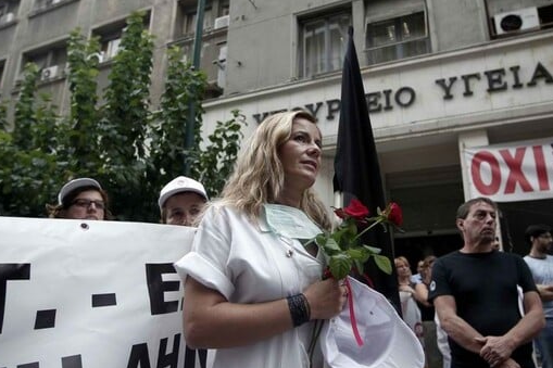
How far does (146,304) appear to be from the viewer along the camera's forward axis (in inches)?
79.3

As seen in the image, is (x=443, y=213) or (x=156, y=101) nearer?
(x=443, y=213)

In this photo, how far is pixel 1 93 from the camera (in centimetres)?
1507

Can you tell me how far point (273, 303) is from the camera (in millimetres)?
1311

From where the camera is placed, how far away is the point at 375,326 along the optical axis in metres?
1.43

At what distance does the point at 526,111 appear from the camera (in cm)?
730

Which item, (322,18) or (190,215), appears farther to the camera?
(322,18)

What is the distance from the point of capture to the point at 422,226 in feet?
31.2

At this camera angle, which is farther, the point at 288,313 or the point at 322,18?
the point at 322,18

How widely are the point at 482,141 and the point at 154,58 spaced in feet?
30.6

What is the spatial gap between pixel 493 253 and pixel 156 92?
11.0 metres

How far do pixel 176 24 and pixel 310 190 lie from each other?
12226 mm

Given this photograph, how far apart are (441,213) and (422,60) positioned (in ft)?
11.2

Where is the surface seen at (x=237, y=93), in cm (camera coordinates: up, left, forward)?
(216, 93, 1015)

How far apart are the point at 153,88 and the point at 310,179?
11656 mm

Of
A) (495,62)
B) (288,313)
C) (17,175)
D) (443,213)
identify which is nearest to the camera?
(288,313)

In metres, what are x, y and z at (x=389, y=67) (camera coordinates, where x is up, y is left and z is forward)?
(2.40, -2.34, 8.62)

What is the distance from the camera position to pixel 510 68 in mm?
7662

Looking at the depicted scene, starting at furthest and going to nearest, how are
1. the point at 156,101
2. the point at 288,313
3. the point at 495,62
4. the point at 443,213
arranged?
the point at 156,101 > the point at 443,213 > the point at 495,62 > the point at 288,313

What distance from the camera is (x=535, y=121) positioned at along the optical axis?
7.26 metres

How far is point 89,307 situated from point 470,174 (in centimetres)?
656

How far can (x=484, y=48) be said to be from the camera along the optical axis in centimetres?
791

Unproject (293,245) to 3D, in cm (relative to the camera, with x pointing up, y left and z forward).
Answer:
(-22, -6, 147)
